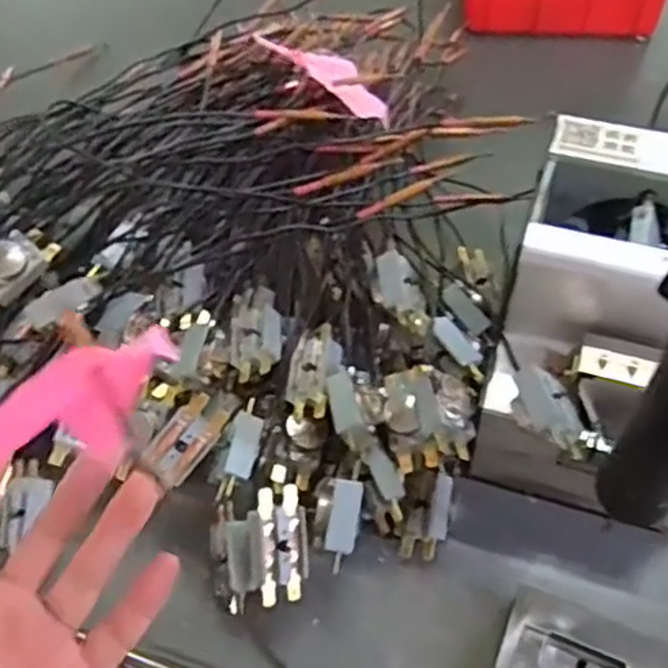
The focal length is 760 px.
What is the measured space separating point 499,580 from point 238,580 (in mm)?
148

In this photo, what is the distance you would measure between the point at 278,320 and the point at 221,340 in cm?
3.7

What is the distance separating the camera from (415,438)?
42.2 cm

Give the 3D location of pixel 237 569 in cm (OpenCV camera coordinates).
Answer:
(-5.2, 12.7, 40.8)

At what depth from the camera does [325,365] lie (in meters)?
0.44

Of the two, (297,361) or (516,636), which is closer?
(516,636)

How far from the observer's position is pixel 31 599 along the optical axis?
30.2 cm

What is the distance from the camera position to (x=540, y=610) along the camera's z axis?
0.39 m

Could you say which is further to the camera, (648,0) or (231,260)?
(648,0)

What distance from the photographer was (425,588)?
43.0 centimetres

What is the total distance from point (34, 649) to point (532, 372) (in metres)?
0.26

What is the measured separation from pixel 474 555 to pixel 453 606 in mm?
33

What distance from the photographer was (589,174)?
44.1 centimetres

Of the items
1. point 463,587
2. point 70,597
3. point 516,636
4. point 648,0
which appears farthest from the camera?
point 648,0

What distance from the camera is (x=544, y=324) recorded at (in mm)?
420

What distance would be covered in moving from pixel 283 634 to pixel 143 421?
0.468 feet

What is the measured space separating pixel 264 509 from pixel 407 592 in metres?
0.10

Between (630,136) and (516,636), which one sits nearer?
(516,636)

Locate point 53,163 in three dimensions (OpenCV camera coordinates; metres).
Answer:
(-0.182, -0.110, 0.494)

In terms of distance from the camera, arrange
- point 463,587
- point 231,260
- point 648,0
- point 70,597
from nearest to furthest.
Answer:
point 70,597 < point 463,587 < point 231,260 < point 648,0

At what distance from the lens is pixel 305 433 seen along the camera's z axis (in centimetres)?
43.8

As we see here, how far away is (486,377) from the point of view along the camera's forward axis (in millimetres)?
419

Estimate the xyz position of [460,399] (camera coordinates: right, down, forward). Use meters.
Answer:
(0.068, 0.035, 0.408)
